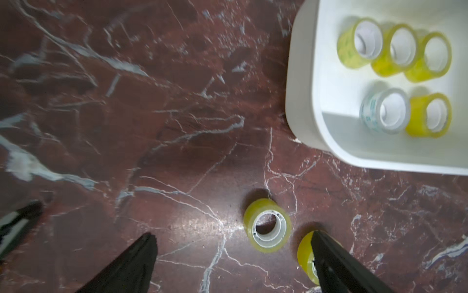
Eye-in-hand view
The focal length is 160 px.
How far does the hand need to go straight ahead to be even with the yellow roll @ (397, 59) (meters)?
0.139 m
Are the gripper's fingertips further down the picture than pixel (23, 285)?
no
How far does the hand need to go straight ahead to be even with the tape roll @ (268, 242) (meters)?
0.044 m
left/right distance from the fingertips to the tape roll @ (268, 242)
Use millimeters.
right 35 mm
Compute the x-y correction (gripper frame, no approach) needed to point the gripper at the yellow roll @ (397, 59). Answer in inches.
right 7.1 in / up 3.4 in
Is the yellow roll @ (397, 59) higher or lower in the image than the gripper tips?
higher
